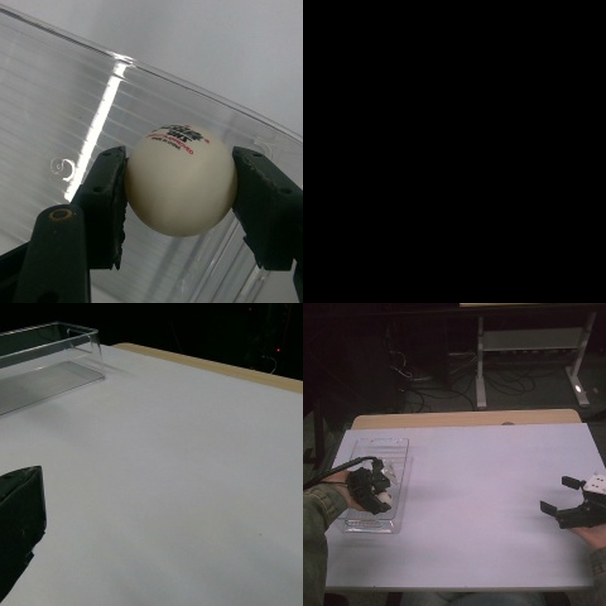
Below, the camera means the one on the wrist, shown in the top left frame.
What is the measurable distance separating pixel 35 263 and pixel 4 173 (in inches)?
7.44

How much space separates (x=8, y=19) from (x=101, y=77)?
86mm

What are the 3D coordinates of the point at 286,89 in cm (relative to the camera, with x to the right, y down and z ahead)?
(8.5, -3.9, 17.1)

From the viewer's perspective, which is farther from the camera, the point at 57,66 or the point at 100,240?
the point at 57,66

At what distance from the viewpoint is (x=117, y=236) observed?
0.251ft

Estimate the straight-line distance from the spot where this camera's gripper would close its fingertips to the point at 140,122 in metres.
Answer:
0.084

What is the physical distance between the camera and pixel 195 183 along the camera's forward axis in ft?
0.235

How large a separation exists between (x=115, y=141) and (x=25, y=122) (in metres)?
0.072

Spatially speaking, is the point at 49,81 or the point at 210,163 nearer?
the point at 210,163

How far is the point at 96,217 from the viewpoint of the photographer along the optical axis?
0.229 ft

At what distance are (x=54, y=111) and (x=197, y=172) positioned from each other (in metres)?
0.158

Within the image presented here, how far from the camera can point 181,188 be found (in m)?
0.072

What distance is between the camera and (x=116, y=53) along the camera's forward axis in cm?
19.0

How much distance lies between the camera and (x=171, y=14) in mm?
180

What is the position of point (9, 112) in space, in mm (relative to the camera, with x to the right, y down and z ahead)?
(-108, -29, 209)

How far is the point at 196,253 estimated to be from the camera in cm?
19.1

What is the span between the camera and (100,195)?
0.225 feet

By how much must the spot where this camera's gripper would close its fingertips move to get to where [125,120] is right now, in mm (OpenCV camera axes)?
(-29, -29, 79)

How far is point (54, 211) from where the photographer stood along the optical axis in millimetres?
68

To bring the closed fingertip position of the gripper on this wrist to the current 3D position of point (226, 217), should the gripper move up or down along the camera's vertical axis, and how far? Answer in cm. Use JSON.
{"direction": "down", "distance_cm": 3.7}

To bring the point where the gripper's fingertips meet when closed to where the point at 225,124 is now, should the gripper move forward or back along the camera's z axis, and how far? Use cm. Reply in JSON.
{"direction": "forward", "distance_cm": 6.7}

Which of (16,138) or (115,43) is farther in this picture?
(16,138)

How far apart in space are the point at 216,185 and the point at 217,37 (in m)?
0.133

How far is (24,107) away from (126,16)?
100 millimetres

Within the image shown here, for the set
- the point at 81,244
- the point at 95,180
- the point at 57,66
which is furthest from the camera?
the point at 57,66

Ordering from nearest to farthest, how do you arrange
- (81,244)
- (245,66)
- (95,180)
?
1. (81,244)
2. (95,180)
3. (245,66)

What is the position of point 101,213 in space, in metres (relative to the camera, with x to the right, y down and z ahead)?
(-0.013, 0.016, 0.069)
